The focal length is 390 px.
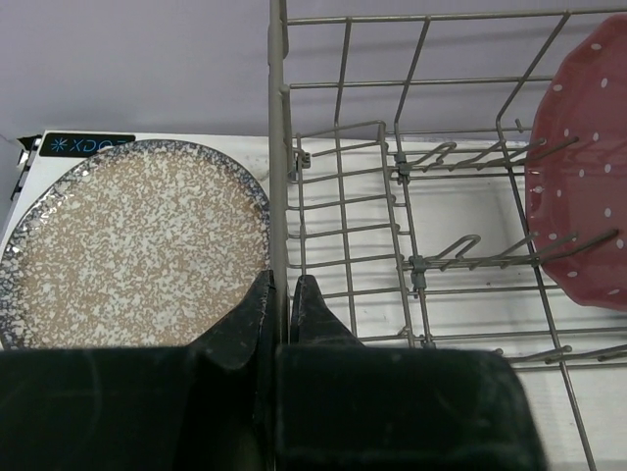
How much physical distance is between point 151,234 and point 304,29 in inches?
9.64

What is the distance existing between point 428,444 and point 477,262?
1.211ft

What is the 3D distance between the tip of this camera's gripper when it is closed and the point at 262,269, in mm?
227

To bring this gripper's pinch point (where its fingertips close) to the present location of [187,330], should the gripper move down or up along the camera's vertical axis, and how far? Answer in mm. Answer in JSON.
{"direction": "down", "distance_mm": 67}

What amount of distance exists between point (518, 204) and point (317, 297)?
344mm

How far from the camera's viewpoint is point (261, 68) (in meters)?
0.372

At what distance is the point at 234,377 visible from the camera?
1.80 inches

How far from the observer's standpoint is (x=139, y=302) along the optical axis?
0.367 m

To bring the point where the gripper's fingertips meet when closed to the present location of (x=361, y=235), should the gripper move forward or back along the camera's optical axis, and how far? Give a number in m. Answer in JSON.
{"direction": "forward", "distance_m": 0.244}

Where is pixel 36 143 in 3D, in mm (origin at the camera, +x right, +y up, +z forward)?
(-328, 116, 463)

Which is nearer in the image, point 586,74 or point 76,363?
point 76,363

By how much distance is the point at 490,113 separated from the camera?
0.419m

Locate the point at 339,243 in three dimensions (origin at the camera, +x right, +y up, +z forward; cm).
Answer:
(3.4, -0.5, 39.1)

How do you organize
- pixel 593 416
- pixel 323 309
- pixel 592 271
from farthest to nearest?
1. pixel 593 416
2. pixel 592 271
3. pixel 323 309

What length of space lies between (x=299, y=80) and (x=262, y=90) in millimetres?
42

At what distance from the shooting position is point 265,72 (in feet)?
1.235

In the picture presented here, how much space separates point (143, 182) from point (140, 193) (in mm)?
15

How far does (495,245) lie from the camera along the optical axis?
38.3 centimetres

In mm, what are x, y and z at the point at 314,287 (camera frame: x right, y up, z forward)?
(3, -15, 125)

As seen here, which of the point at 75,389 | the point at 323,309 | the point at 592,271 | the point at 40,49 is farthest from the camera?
the point at 40,49

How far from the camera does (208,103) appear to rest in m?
0.418

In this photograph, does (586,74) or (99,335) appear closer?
(586,74)

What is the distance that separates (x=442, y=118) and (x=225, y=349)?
41.8cm

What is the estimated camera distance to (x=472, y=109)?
0.415 metres

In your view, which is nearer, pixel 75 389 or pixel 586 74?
pixel 75 389

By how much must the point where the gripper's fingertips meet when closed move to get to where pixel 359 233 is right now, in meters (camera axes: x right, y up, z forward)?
(0.060, 0.023, 0.245)

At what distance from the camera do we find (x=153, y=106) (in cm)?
42.4
